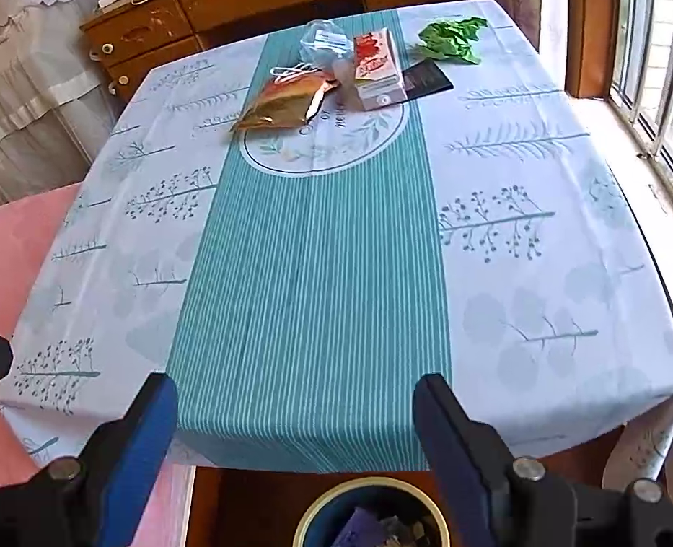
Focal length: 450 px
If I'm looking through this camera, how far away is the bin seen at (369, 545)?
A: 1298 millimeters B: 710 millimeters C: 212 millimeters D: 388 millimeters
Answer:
B
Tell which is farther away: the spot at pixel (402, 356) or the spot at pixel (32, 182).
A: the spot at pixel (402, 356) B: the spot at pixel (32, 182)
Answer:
B
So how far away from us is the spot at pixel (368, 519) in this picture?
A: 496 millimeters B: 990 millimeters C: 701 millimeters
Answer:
C
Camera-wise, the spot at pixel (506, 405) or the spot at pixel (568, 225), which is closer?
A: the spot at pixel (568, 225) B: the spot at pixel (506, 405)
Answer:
B
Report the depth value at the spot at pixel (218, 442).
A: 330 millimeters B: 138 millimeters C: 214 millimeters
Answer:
A
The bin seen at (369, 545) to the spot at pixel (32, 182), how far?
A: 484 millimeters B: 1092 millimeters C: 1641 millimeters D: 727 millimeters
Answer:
C
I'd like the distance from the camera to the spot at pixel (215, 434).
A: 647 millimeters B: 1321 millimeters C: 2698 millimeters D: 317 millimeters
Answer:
D
